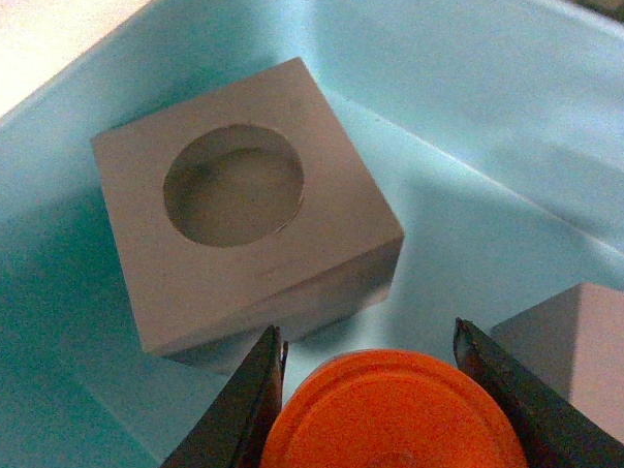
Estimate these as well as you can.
Given the spot at pixel 341,451 and the spot at pixel 528,41, return the one farther from the camera. the spot at pixel 528,41
From the camera, how far is the spot at pixel 529,458? 69 mm
i need the depth for the spot at pixel 299,263 126 mm
distance from camera to the spot at pixel 177,174? 146 mm
